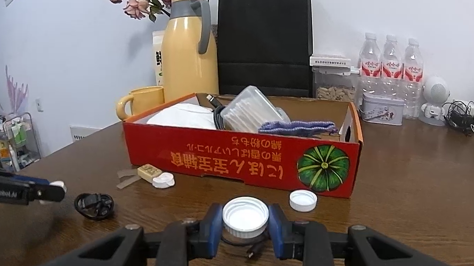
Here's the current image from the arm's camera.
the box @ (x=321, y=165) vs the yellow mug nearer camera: the box
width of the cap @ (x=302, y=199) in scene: 1.2 inches
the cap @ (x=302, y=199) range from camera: 10.8 inches
